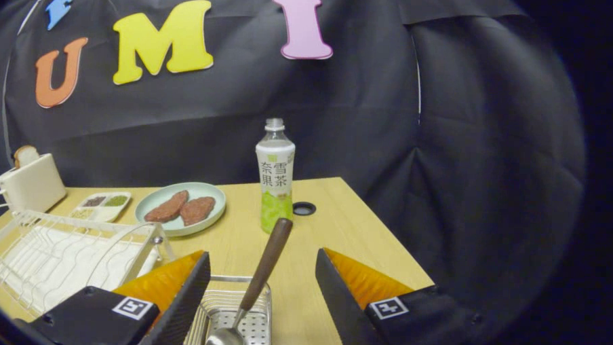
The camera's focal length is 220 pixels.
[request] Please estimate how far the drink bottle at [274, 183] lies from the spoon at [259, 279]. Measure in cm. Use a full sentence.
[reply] The drink bottle at [274, 183] and the spoon at [259, 279] are 19.9cm apart.
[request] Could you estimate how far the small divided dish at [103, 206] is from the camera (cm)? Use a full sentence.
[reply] The depth of the small divided dish at [103, 206] is 37.2cm.
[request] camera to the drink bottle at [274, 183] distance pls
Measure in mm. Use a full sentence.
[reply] Relative to the camera, the drink bottle at [274, 183] sits at a depth of 320mm.
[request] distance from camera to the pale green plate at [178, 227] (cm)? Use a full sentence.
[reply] The pale green plate at [178, 227] appears at a camera distance of 35.2cm.
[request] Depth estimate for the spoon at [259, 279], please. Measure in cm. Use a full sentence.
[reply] The estimated depth of the spoon at [259, 279] from the camera is 13.4cm.
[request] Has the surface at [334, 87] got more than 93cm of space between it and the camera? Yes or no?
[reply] no
